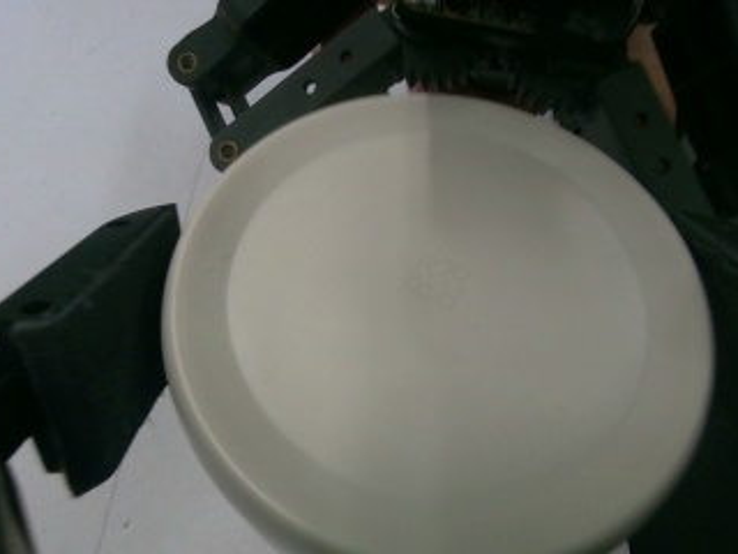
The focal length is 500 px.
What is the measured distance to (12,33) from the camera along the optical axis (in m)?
0.32

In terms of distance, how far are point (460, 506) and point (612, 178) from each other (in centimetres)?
6.3

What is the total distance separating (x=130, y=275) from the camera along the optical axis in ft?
0.28

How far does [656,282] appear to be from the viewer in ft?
0.27

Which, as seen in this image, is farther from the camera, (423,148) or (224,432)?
(423,148)

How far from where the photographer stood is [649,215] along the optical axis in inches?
3.42

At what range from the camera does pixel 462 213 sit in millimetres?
89

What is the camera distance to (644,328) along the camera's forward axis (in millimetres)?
78

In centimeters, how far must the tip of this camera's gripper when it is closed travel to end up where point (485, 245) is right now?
2.4

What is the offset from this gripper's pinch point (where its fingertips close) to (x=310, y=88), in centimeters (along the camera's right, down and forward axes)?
(-2.4, -4.4, 2.3)

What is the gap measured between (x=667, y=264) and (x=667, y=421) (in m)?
0.03

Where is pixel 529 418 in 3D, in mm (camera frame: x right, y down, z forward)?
(24, 21, 75)

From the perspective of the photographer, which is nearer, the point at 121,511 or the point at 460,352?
the point at 460,352

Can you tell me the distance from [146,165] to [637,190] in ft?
0.83

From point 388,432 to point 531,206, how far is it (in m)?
0.05

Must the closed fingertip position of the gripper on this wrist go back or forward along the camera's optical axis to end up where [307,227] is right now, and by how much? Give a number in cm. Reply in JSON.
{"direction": "back", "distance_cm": 1.9}

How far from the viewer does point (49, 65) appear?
305mm

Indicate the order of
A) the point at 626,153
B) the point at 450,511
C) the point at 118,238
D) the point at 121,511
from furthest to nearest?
the point at 121,511 > the point at 626,153 > the point at 118,238 > the point at 450,511

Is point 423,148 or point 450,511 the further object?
point 423,148

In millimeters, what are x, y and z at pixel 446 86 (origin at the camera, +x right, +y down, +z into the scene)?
(16, -40, 105)

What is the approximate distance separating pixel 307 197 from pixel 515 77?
0.05 m

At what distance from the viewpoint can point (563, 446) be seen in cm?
7.3

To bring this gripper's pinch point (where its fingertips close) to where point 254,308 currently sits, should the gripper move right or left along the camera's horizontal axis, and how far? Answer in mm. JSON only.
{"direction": "left", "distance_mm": 27}

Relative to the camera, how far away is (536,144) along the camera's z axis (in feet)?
0.31

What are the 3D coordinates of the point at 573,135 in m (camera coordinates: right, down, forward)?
(0.040, -0.028, 0.096)

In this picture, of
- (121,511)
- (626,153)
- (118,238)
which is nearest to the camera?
(118,238)

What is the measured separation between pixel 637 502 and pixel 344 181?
6.8 cm
